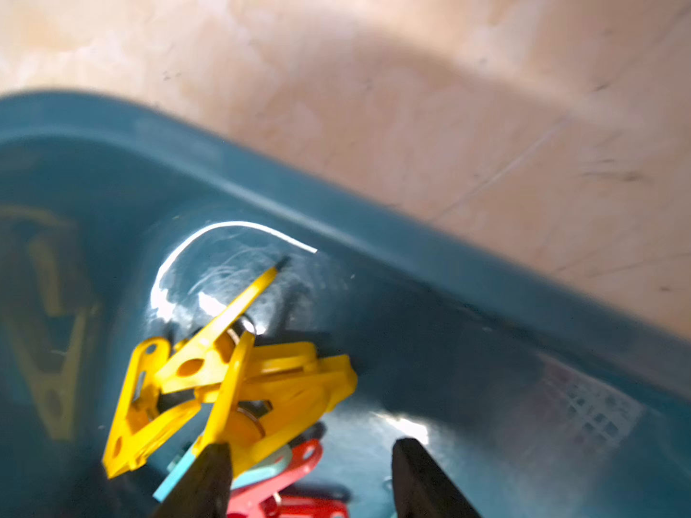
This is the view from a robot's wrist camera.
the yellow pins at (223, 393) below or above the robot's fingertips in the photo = above
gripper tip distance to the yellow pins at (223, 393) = 3cm
